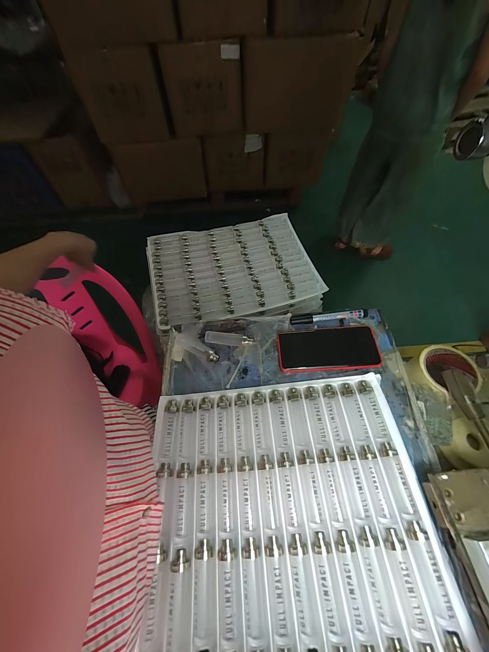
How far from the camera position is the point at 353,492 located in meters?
0.309

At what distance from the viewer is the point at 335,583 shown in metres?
0.265

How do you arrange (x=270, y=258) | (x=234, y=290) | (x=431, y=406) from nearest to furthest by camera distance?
(x=431, y=406)
(x=234, y=290)
(x=270, y=258)

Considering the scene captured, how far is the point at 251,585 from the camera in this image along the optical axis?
0.892 feet

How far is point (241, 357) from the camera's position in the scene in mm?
426

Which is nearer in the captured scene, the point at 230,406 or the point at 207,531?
the point at 207,531

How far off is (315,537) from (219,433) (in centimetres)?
16.4

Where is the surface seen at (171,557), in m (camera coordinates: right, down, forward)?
(-0.086, 0.273, 0.294)

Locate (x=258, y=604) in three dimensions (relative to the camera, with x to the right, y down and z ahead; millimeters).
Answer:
(15, 296, 265)

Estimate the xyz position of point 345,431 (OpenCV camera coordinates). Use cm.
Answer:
(13.8, 14.3, 34.1)

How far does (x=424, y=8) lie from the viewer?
0.733 metres

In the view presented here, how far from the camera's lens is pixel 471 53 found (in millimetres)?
729

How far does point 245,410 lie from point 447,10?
1.175 m

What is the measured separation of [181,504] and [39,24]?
8.467 ft

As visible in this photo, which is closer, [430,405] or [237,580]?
[237,580]

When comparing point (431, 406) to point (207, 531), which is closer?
point (207, 531)

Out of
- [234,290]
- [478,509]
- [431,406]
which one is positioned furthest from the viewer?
[234,290]

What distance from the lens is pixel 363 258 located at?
4.715 ft

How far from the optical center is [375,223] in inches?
50.02

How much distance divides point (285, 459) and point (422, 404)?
22.5 centimetres

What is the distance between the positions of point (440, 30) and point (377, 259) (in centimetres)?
85.9

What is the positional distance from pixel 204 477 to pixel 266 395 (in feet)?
0.449

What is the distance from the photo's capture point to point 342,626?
25.2 centimetres
